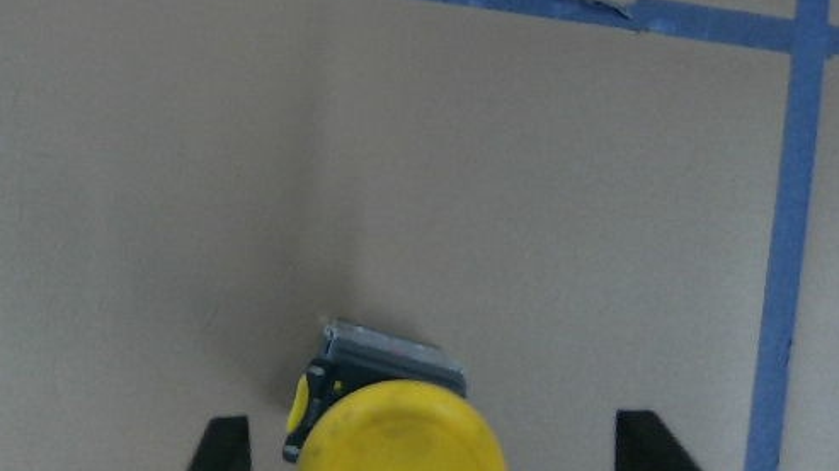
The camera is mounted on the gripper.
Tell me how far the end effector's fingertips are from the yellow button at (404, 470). The gap between the jaw tips and the yellow button at (404, 470) is about 1.6 cm.
